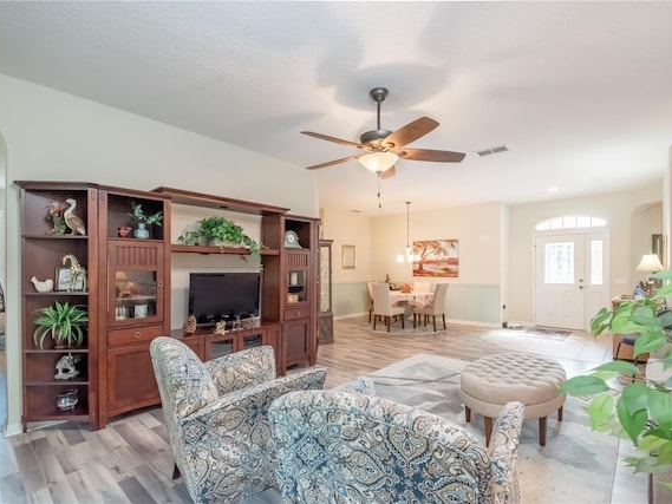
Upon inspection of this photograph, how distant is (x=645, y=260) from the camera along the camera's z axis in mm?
4815

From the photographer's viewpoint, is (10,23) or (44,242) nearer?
(10,23)

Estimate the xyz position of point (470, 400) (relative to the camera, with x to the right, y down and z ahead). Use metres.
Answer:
(1.07, 1.18, 2.71)

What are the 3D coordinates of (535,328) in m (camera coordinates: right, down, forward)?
(4.30, 1.65, 7.28)

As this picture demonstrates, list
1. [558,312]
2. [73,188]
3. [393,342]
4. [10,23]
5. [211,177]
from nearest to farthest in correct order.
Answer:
[10,23], [73,188], [211,177], [393,342], [558,312]

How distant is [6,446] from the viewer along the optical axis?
8.83 ft

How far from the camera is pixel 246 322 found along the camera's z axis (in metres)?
4.09

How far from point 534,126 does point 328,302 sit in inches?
171

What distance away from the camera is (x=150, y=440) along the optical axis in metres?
2.74

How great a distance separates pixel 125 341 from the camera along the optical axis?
3080 mm

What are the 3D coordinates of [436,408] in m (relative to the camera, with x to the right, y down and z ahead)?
(0.97, 1.51, 3.28)

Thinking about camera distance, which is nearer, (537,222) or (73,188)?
(73,188)

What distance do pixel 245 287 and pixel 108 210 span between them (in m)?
1.57

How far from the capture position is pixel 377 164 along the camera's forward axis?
290cm

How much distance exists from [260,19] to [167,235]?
81.4 inches

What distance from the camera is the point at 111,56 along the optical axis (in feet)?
8.36

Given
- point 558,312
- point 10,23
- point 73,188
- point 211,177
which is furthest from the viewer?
point 558,312

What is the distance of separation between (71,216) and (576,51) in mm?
4048

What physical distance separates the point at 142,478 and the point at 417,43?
11.0 ft

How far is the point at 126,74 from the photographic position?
2.80m

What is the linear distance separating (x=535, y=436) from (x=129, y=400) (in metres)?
3.45

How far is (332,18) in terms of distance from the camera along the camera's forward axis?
6.83 ft

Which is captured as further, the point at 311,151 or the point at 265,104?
the point at 311,151
